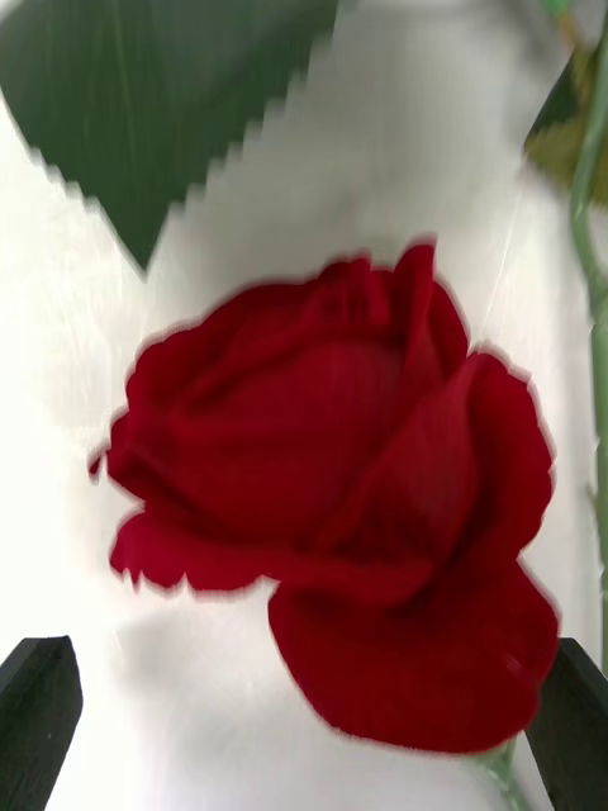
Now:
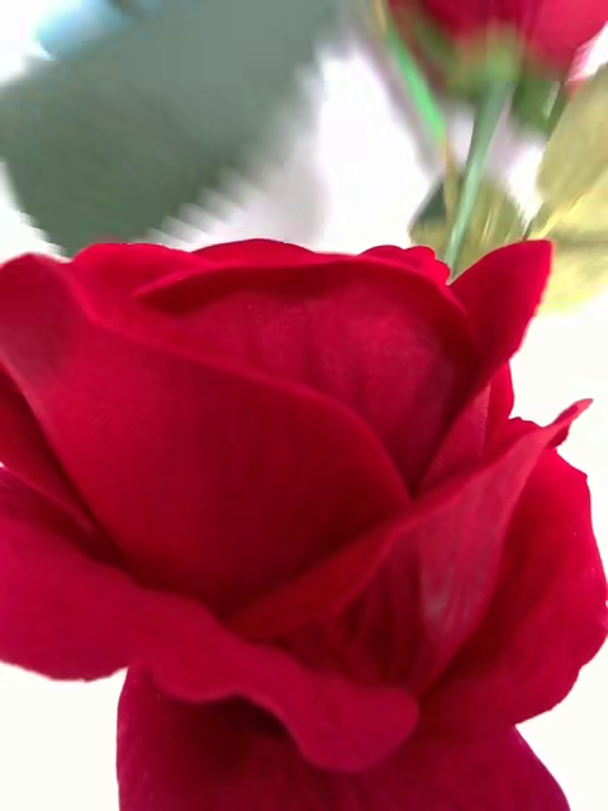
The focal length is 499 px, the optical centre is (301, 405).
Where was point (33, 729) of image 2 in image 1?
[122, 778]
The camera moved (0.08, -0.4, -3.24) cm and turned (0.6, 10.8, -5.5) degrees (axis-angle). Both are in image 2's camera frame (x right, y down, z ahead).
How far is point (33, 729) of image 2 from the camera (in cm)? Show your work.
Match in image 1: (122, 778)
Lens distortion: small
With the camera's turn undone = (122, 778) rotated by (-0.6, -10.8, 5.5) degrees = (-36, 799)
Parallax in y = 799 - 729 = 70 px
Pixels from centre = 799 - 405 = 394 px
Depth = (focal length × move down - pixels from centre × move ahead) / parallax = (499 × (-0.4) - 394 × (-3.24)) / 70 = (-199.6 - (-1276.56)) / 70 = 1076.96 / 70 = 15.4 cm
